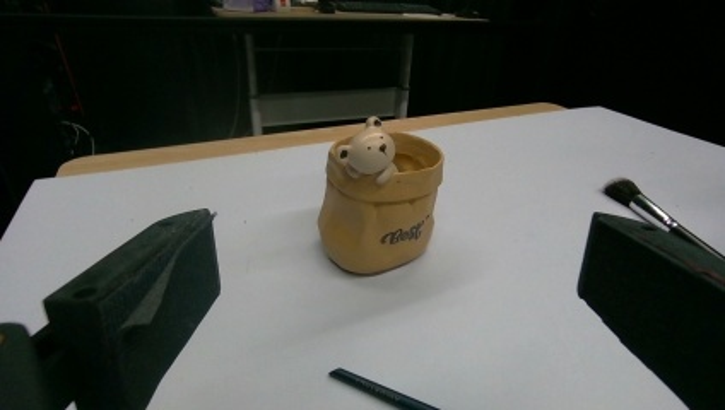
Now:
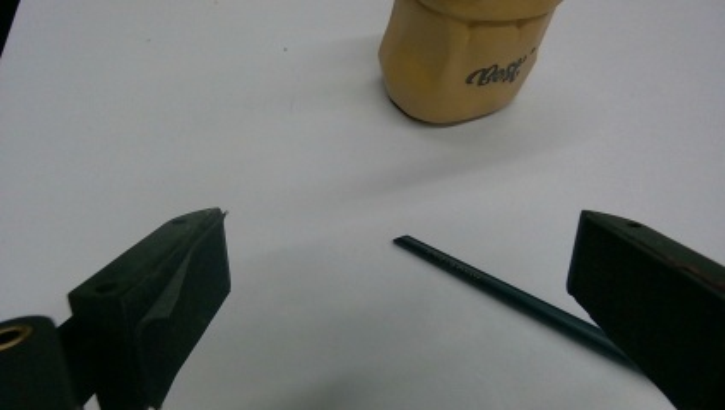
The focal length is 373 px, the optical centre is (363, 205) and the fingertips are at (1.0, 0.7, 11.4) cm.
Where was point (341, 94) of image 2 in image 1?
[289, 255]
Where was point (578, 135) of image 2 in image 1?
[477, 274]
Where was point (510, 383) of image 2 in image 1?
out of view
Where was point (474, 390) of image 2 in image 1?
out of view
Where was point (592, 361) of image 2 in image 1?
out of view
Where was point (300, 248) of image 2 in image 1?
[248, 387]
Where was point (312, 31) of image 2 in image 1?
[266, 206]
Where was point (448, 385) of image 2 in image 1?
out of view
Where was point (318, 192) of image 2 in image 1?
[267, 336]
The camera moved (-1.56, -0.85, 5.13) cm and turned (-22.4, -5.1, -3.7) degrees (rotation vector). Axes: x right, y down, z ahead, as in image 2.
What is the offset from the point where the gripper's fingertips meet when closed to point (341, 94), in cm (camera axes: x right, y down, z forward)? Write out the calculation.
Match in image 1: (289, 255)
Lens distortion: small
Without the rotation = (289, 255) rotated by (22.4, 5.1, 3.7) degrees = (324, 103)
Disparity in x = 324 - 341 = -17 px
Pixels from centre = 324 - 363 = -39 px
Depth = (focal length · move right - pixels from centre · move ahead) / disparity = (373 · (-1.56) - (-39) · 5.13) / (-17) = (-581.88 - (-200.07)) / (-17) = -381.81 / (-17) = 22.5 cm
Right of the camera = (x - centre x) · depth / focal length = (341 - 363) · 22.5 / 373 = -1.3 cm
Down from the camera = (y - centre y) · depth / focal length = (94 - 205) · 22.5 / 373 = -6.7 cm
Offset = (right, down, depth) - fingertips = (-1.3, -6.7, 22.5) - (1.0, 0.7, 11.4) = (-2.3, -7.4, 11.1) cm
Between the fingers? no
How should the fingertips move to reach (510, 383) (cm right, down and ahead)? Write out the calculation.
Match in image 1: out of view, so can't triangulate
Depth by eye ≈ 13.0 cm
Right of the camera = (x - centre x) · depth / focal length = (510 - 363) · 13.0 / 373 = 5.1 cm
Down from the camera = (y - centre y) · depth / focal length = (383 - 205) · 13.0 / 373 = 6.2 cm
Offset = (right, down, depth) - fingertips = (5.1, 6.2, 13.0) - (1.0, 0.7, 11.4) = (4.1, 5.5, 1.6) cm
Between the fingers? no
